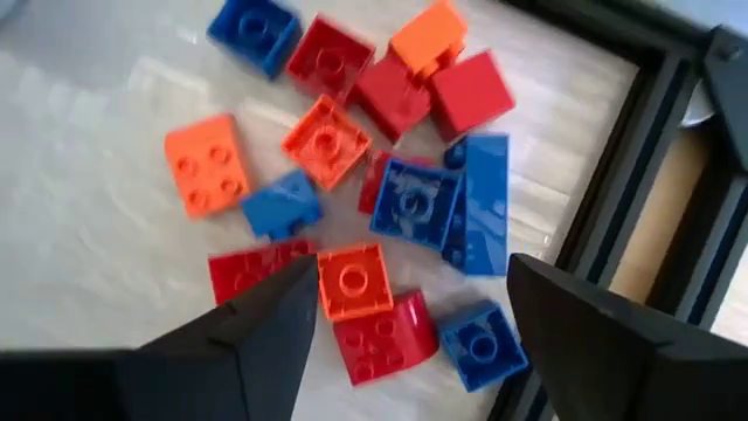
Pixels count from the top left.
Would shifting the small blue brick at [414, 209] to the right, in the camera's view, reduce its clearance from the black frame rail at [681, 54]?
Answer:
yes
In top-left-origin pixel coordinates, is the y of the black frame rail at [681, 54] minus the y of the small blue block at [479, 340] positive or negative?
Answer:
negative
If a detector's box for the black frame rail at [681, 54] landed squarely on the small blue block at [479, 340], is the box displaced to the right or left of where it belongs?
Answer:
left
